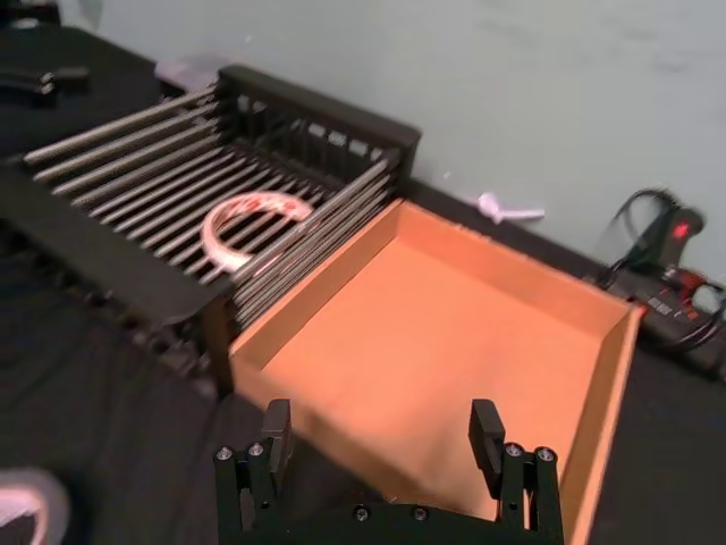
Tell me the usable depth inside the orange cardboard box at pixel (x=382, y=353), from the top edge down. 4 centimeters
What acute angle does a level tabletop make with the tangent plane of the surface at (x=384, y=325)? 0 deg
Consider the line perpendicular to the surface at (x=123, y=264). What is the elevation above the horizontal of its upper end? 89 deg
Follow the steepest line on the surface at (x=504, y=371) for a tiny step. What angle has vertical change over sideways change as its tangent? 0 deg
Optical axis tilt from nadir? 48 deg
